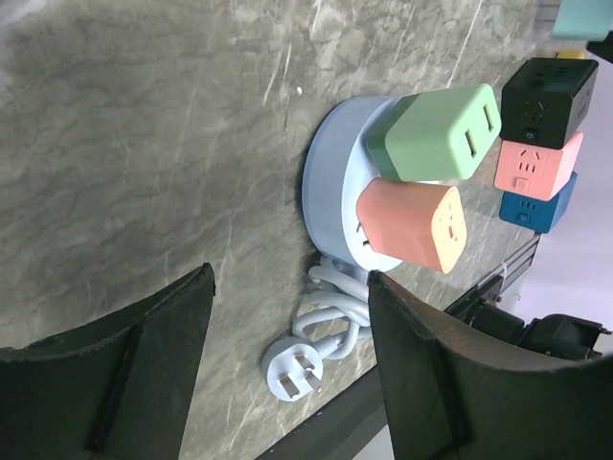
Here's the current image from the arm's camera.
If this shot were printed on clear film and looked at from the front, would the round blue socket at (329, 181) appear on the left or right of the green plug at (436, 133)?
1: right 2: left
2
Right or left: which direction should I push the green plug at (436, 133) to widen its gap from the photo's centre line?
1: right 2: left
1
